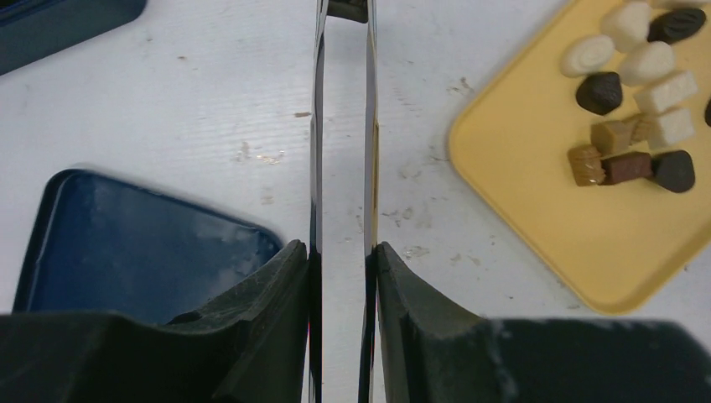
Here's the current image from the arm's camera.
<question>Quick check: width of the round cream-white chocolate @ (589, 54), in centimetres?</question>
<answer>Roughly 2.6 cm.</answer>
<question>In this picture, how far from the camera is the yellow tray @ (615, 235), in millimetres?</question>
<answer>Roughly 299 mm.</answer>
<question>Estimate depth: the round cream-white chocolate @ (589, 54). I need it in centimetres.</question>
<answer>Roughly 26.3 cm.</answer>
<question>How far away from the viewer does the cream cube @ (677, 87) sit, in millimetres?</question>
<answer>Roughly 268 mm.</answer>
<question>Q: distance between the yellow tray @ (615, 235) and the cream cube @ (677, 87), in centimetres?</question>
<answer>Roughly 11.9 cm.</answer>
